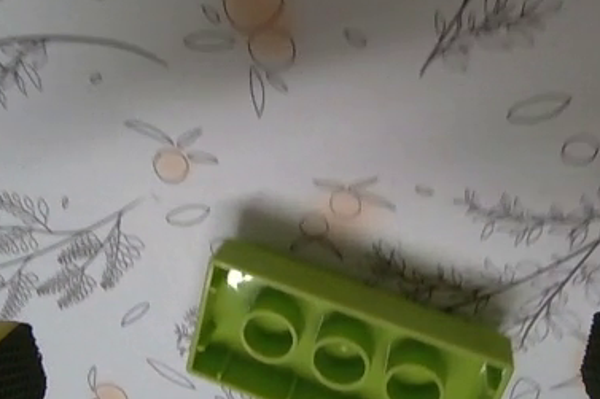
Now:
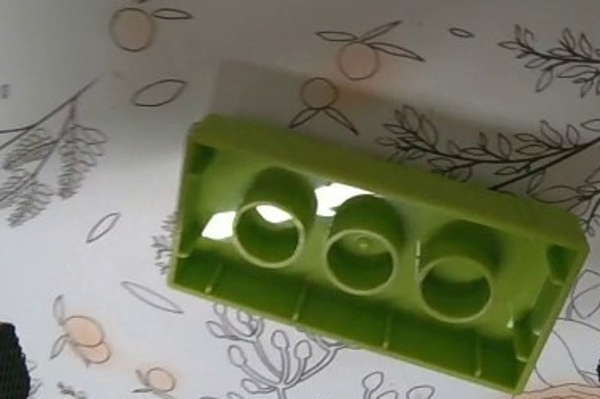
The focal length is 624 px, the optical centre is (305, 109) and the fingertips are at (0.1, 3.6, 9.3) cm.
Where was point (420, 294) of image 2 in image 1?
[386, 392]
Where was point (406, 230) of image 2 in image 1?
[376, 342]
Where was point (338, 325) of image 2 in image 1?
out of view
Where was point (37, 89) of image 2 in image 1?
[91, 203]
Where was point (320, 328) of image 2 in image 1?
out of view
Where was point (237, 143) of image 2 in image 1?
[248, 267]
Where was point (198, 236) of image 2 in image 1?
[213, 332]
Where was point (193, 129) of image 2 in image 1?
[214, 252]
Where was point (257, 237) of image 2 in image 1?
[259, 336]
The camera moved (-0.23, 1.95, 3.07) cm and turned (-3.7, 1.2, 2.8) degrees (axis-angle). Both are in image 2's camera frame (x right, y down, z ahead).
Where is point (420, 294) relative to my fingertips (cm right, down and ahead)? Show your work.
Same point in image 1: (386, 392)
Lens distortion: too large to triangulate
Depth ≈ 10.2 cm
Right of the camera = (x − centre x) × depth / focal length = (420 − 305) × 10.2 / 624 = 1.9 cm
Down from the camera = (y − centre y) × depth / focal length = (294 − 109) × 10.2 / 624 = 3.0 cm
Offset = (right, down, depth) − fingertips = (1.9, 3.0, 10.2) − (0.1, 3.6, 9.3) = (1.8, -0.6, 0.9) cm
Would closing now pinch that exact spot? maybe
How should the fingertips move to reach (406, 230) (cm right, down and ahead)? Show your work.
Same point in image 1: (376, 342)
Lens distortion: small
With the camera's turn undone = (376, 342) rotated by (3.7, -1.2, -2.8) degrees = (371, 293)
Parallax in y = 293 − 230 = 63 px
Pixels from centre = 293 − 109 = 184 px
Depth = (focal length × move down − pixels from centre × move ahead) / parallax = (624 × 1.95 − 184 × 3.07) / 63 = (1216.8 − 564.88) / 63 = 651.92 / 63 = 10.3 cm
Right of the camera = (x − centre x) × depth / focal length = (406 − 305) × 10.3 / 624 = 1.7 cm
Down from the camera = (y − centre y) × depth / focal length = (230 − 109) × 10.3 / 624 = 2.0 cm
Offset = (right, down, depth) − fingertips = (1.7, 2.0, 10.3) − (0.1, 3.6, 9.3) = (1.6, -1.6, 1.0) cm
Would closing now pinch that exact spot? no
